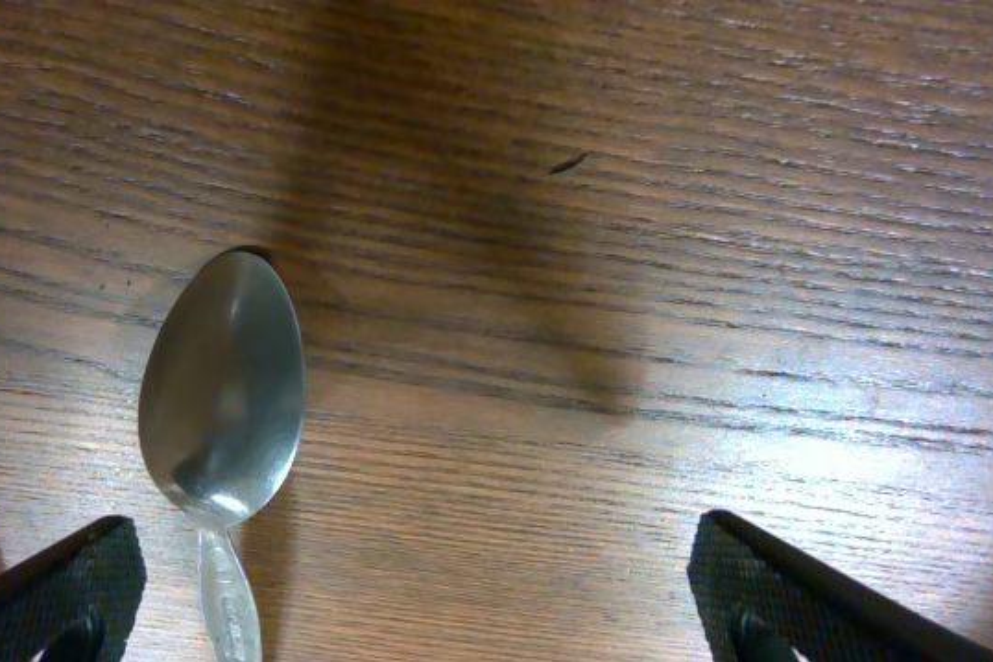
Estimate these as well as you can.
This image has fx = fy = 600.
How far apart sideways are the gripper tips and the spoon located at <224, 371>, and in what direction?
30 mm to the left
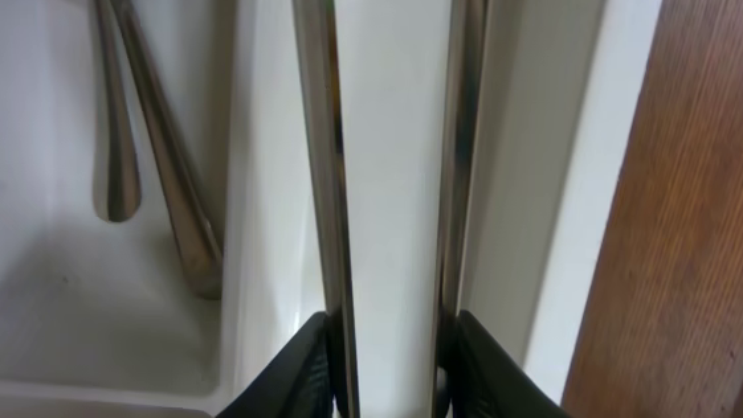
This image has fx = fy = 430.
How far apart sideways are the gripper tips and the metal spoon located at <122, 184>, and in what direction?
110 mm to the left
